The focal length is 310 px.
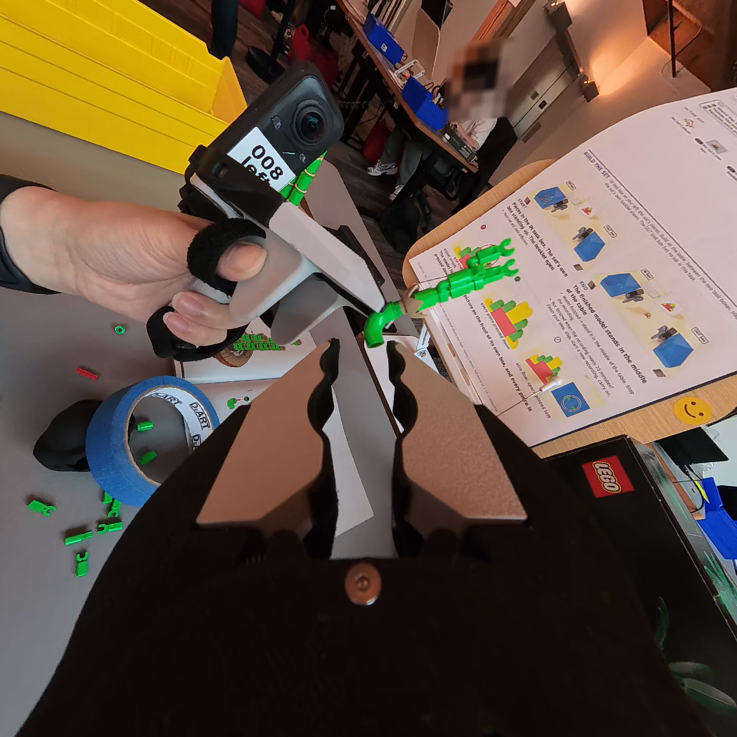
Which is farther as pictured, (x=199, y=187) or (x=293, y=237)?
(x=199, y=187)

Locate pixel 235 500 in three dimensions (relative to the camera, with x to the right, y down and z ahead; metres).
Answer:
(-0.029, 0.029, 0.067)

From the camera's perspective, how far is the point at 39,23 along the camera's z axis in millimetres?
406

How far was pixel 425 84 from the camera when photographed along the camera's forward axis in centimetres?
201.8

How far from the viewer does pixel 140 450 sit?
0.870ft

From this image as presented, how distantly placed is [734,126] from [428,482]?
21.24 inches

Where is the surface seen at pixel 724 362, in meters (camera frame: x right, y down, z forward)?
(0.312, -0.005, 0.271)

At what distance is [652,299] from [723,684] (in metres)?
0.288

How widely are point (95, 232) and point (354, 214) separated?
0.662 meters

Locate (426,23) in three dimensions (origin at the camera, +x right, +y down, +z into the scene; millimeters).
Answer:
(349, -2083, 1870)

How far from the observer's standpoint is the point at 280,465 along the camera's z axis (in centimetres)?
7.5

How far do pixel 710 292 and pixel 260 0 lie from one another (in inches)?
186.06

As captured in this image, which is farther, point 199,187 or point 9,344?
point 9,344

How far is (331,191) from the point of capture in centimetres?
72.6

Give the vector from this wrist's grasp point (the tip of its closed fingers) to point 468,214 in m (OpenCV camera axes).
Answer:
(0.136, -0.192, 0.260)

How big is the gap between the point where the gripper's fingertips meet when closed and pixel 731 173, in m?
0.432

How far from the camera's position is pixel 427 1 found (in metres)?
1.810

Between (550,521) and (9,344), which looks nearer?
(550,521)

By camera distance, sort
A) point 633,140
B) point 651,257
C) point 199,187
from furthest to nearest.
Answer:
point 633,140 > point 651,257 > point 199,187

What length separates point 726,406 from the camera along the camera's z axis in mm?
273

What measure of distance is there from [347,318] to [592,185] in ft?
1.204

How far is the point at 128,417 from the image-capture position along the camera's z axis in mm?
216

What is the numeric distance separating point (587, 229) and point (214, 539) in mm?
431

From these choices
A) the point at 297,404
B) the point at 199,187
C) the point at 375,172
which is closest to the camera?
the point at 297,404

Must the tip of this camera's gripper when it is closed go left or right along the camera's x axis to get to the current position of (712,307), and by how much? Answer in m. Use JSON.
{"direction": "right", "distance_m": 0.315}

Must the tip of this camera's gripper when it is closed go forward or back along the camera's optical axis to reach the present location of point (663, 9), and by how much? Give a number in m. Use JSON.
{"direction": "forward", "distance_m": 4.317}

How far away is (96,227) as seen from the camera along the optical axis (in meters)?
0.158
